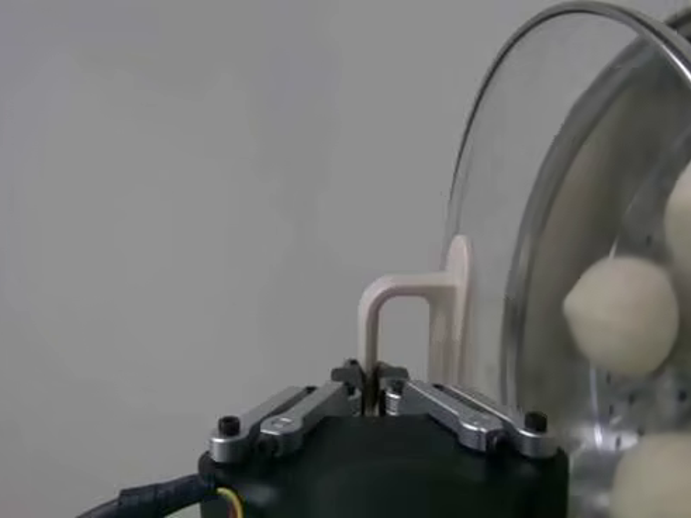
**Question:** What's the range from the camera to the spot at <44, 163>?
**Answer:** 54.6cm

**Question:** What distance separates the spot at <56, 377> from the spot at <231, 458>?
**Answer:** 54.4cm

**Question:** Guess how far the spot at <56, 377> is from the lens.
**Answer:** 57.5cm

